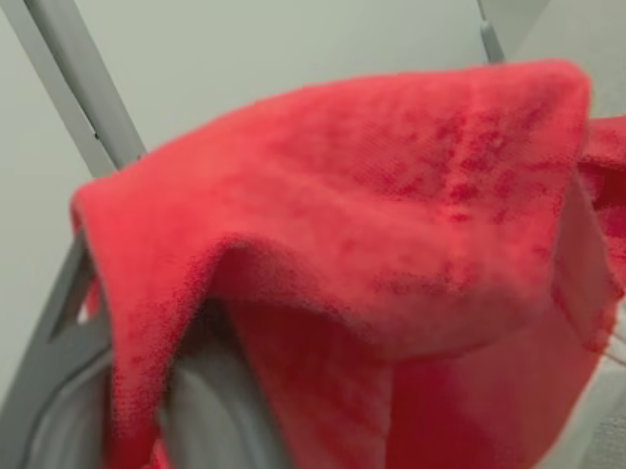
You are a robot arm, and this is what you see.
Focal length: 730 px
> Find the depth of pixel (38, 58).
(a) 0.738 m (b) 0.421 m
(a) 0.738 m
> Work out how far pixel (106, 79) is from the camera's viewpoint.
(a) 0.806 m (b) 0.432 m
(a) 0.806 m
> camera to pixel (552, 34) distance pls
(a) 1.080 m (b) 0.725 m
(a) 1.080 m
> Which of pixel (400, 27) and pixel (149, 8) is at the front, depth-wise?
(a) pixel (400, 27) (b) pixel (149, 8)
(b) pixel (149, 8)
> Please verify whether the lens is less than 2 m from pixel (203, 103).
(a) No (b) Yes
(b) Yes
